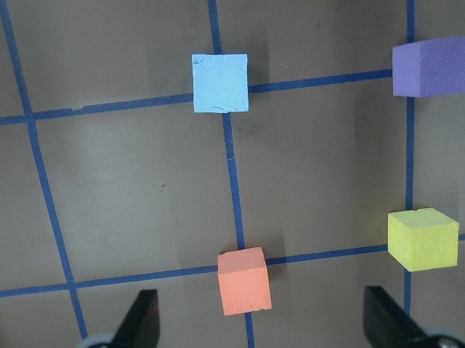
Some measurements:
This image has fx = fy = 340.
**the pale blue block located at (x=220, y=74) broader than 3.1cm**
yes

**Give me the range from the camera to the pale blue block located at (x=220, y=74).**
360mm

